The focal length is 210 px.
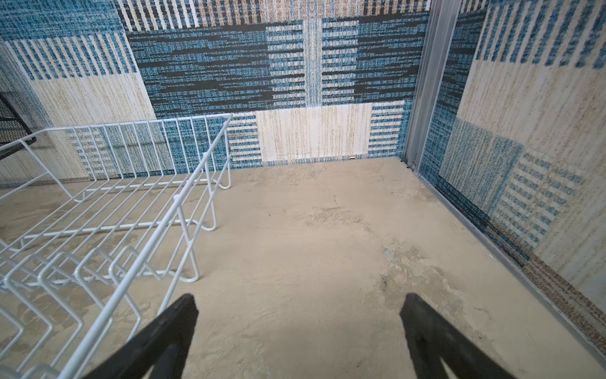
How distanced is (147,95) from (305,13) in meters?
0.346

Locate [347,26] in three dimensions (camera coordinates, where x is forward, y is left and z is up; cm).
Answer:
(39.4, -8.9, 27.9)

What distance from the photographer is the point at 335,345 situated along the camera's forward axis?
18.8 centimetres

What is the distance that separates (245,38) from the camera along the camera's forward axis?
1.301 ft

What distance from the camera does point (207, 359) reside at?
0.184m

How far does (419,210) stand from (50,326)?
1.497 feet

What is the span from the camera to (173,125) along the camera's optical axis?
1.524ft

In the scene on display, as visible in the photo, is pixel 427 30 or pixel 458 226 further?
pixel 427 30

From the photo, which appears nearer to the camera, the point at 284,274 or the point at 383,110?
the point at 284,274

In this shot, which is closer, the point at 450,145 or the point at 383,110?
the point at 450,145

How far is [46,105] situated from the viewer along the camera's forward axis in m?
0.433

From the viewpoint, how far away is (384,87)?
1.468 feet

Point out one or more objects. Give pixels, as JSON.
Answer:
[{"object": "white wire dish rack", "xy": [177, 200]}]

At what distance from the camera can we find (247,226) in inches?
12.48

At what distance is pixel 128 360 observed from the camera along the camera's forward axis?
6.1cm

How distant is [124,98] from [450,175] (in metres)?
0.662

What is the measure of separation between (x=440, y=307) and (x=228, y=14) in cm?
50.8

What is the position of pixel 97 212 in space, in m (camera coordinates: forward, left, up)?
(0.364, 0.348, -0.041)
